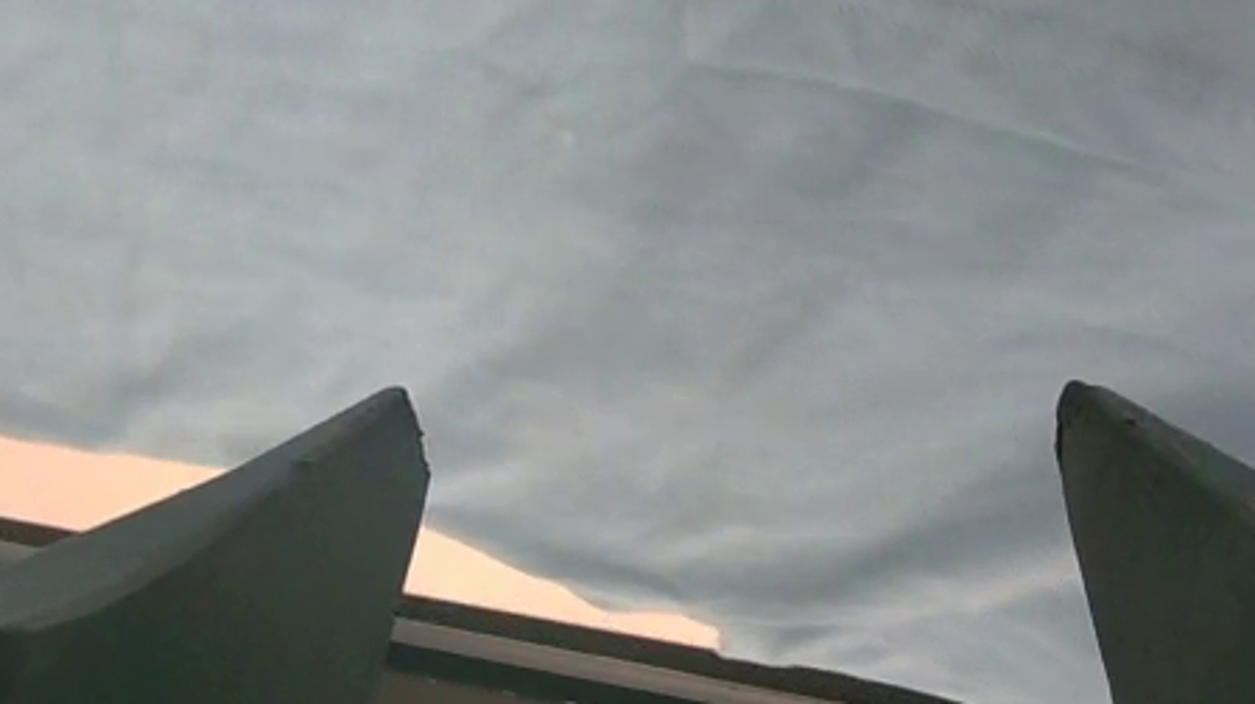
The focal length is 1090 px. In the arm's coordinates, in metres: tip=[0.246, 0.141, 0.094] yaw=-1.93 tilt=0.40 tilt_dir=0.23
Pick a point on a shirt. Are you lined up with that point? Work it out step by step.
Shirt: pixel (691, 71)
Where the gripper would land: (838, 161)
Gap right in the image ≈ -0.030 m
Gap up in the image ≈ 0.017 m
Image right, in the arm's axes = (cos(yaw), sin(yaw)) = (cos(-1.93), sin(-1.93)) = (-0.352, -0.936)
Image up, in the arm's axes = (-sin(yaw), cos(yaw)) = (0.936, -0.352)
Move = gap right × image right + gap up × image up = -0.030 × (-0.352, -0.936) + 0.017 × (0.936, -0.352) = (0.026, 0.022) m
Target = tip + move = (0.246, 0.141) + (0.026, 0.022) = (0.272, 0.163) m
Distance to move = √(0.026² + 0.022²) = 0.034 m
Lined up (within 0.02 m)? 0.034 ≥ 0.02, so no
